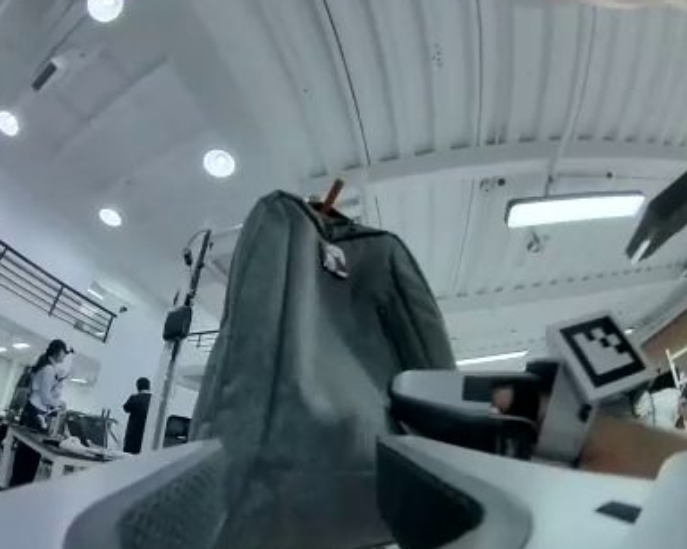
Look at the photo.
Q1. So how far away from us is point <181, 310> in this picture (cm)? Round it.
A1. roughly 66 centimetres

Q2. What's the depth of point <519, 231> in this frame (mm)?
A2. roughly 2321 millimetres

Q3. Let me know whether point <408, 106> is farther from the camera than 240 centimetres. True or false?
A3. false

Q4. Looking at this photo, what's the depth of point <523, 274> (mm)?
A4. roughly 2886 millimetres

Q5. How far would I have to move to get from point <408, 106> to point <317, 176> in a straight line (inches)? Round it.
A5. roughly 29 inches

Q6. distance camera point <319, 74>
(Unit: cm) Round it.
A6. roughly 129 centimetres

